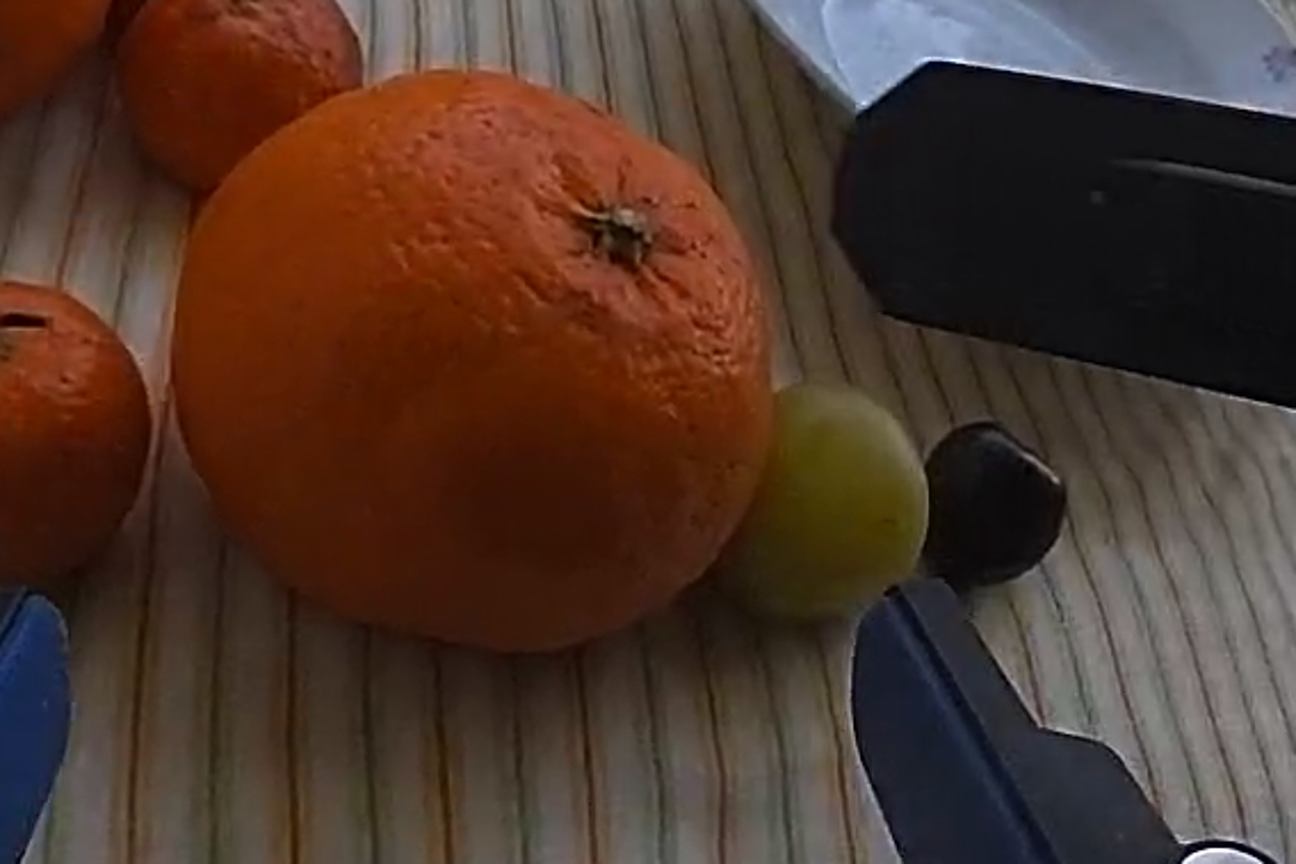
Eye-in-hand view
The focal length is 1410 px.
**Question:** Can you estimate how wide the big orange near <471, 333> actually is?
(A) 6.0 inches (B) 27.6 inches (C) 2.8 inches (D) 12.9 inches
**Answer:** C

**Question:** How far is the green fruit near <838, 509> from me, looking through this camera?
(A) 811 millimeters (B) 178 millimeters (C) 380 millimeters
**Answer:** B

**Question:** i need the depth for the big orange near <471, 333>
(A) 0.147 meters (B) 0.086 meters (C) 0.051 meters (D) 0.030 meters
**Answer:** A

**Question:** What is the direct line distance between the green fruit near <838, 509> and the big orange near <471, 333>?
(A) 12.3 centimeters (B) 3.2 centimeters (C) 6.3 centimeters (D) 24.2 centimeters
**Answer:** C

